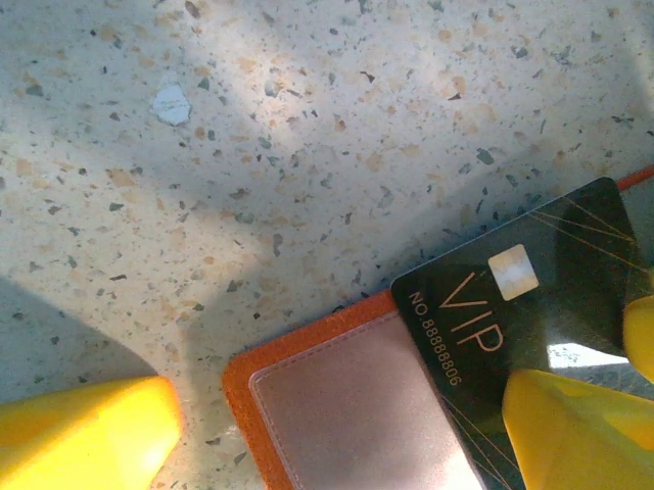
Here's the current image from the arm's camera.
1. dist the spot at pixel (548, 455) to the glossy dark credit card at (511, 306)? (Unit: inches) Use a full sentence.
The estimated distance from the glossy dark credit card at (511, 306) to the spot at pixel (548, 455) is 1.2 in.
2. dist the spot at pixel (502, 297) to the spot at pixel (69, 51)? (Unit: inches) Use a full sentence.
The estimated distance from the spot at pixel (69, 51) to the spot at pixel (502, 297) is 4.2 in.
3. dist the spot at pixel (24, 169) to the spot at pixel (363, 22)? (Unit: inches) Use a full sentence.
The estimated distance from the spot at pixel (363, 22) to the spot at pixel (24, 169) is 3.1 in.
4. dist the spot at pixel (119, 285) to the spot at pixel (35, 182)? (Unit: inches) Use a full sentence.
The estimated distance from the spot at pixel (35, 182) to the spot at pixel (119, 285) is 1.0 in.
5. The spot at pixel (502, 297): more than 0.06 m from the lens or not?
yep
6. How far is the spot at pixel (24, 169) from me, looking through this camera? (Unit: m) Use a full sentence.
The spot at pixel (24, 169) has a depth from the camera of 0.079 m.
